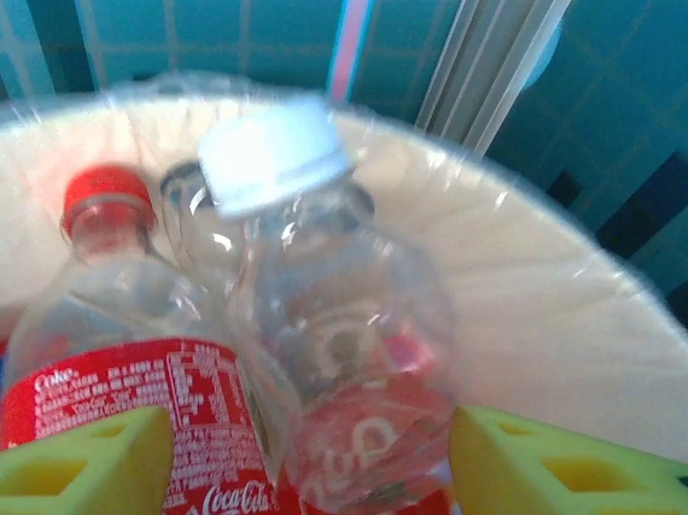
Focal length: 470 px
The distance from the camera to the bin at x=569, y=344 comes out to 156 mm.
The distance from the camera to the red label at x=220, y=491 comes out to 95 mm.
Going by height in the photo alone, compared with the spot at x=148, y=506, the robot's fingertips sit higher.
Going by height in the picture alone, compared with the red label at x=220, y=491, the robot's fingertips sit higher.
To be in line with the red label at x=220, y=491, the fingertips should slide 18 mm to the left.
